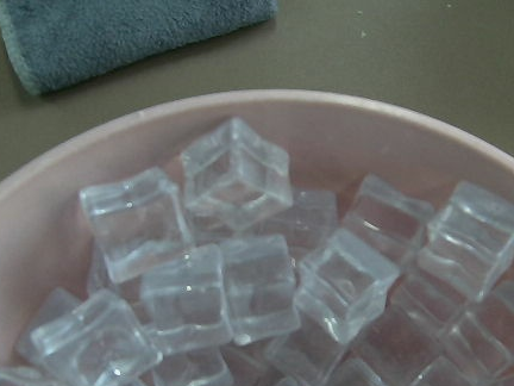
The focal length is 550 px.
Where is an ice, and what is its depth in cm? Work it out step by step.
Pixel: (135, 215)
Edge pixels: (95, 238), (179, 204)
Apparent size = sqrt((179 - 95)^2 + (238 - 204)^2) = 91 px
True size ≈ 2.4 cm
Depth = focal length * true size / apparent size = 550 * 2.4 / 91 = 14.5 cm
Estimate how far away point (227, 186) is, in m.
0.153
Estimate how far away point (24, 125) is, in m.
0.250
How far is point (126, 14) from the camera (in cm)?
25.3
